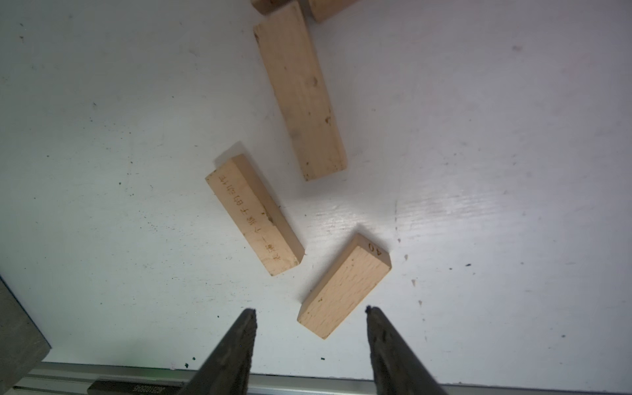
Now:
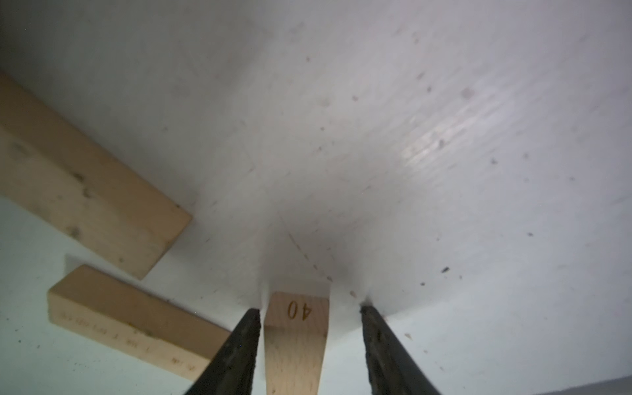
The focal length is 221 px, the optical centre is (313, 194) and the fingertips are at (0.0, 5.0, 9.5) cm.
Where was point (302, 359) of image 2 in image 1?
[362, 280]
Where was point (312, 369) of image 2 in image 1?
[362, 291]
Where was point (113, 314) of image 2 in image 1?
[256, 195]
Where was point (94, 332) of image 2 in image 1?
[231, 200]
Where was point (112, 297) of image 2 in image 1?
[255, 184]
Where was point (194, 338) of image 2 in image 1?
[288, 238]
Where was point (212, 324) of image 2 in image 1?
[295, 237]
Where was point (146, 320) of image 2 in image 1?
[270, 210]
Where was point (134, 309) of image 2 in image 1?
[265, 199]
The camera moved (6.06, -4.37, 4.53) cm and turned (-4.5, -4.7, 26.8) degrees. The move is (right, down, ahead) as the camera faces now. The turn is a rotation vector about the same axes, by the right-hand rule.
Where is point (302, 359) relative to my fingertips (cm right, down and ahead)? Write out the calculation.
In image 1: (362, 280)
Lens distortion: small
Without the rotation = (362, 280) rotated by (4.5, 4.7, -26.8) degrees = (410, 228)
Shift in y = 228 − 359 = -131 px
Pixels from centre = 228 − 194 = 34 px
Depth = (focal length × move down − pixels from centre × move ahead) / shift = (221 × (-4.37) − 34 × 4.53) / (-131) = (-965.77 − 154.02) / (-131) = -1119.79 / (-131) = 8.5 cm
Right of the camera ≈ -0.4 cm
Down from the camera ≈ 6.0 cm
From the fingertips = (right, down, depth) − fingertips = (-0.4, 6.0, 8.5) − (0.0, 5.0, 9.5) = (-0.4, 1.0, -1.0) cm
Between the fingers? yes
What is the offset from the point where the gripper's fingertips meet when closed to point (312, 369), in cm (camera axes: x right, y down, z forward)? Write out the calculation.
In image 1: (362, 291)
Lens distortion: small
Without the rotation = (362, 291) rotated by (4.5, 4.7, -26.8) degrees = (414, 238)
Shift in y = 238 − 369 = -131 px
Pixels from centre = 238 − 194 = 44 px
Depth = (focal length × move down − pixels from centre × move ahead) / shift = (221 × (-4.37) − 44 × 4.53) / (-131) = (-965.77 − 199.32) / (-131) = -1165.09 / (-131) = 8.9 cm
Right of the camera ≈ -0.1 cm
Down from the camera ≈ 6.6 cm
From the fingertips = (right, down, depth) − fingertips = (-0.1, 6.6, 8.9) − (0.0, 5.0, 9.5) = (-0.1, 1.6, -0.6) cm
Between the fingers? maybe
